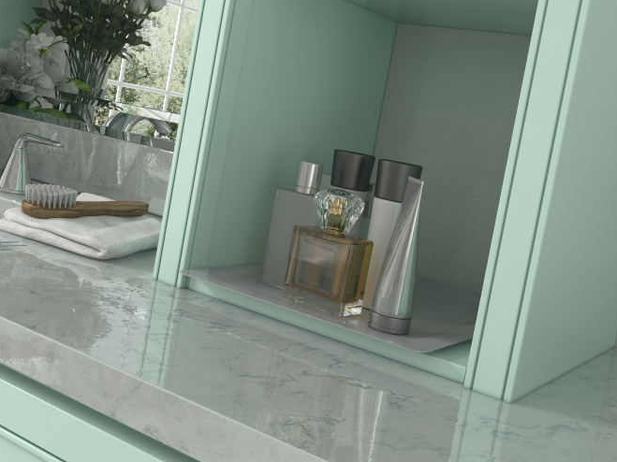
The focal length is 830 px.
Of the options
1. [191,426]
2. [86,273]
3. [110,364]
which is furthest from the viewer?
[86,273]

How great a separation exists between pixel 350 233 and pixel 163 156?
2.15 feet

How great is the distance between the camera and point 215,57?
1044 mm

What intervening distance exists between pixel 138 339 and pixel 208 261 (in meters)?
0.30

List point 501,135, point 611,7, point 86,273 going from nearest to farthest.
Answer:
point 611,7
point 86,273
point 501,135

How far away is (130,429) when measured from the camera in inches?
30.6

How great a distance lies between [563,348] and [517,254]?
20 cm

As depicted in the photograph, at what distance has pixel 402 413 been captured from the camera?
0.75 metres

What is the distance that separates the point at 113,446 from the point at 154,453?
0.04 m

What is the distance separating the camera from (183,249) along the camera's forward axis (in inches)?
42.3

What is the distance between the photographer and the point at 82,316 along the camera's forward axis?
2.86 ft

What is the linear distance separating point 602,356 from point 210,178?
577mm

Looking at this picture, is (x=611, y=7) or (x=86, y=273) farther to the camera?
(x=86, y=273)

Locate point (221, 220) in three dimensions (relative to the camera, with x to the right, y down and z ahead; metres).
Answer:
(-0.12, -0.01, 1.12)

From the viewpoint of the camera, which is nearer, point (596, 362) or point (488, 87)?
point (596, 362)

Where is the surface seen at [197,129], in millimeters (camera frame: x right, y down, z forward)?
(-143, -131, 1061)

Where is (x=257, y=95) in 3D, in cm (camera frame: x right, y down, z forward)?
(-7, -18, 112)

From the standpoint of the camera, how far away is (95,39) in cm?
179

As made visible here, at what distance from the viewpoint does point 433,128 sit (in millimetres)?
1358

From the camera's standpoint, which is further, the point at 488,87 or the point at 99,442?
the point at 488,87

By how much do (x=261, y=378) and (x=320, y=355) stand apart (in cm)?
12

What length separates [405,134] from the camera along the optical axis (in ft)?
4.54

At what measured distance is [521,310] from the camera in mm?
835
